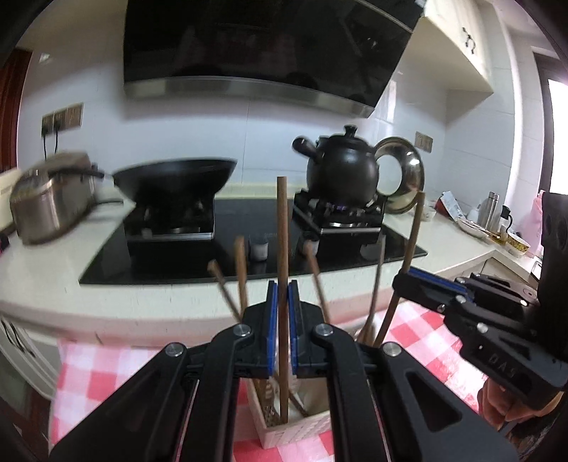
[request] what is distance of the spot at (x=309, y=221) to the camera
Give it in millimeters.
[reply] 596 mm.
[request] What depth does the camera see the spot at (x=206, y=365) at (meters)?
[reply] I'd say 0.061 m.
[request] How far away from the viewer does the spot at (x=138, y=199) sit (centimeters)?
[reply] Roughly 39.0 cm from the viewpoint.
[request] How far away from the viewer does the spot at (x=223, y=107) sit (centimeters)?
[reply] 66.4 cm from the camera.
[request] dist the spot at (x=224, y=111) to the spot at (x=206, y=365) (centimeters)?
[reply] roughly 79.6 cm
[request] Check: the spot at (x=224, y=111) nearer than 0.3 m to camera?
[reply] no
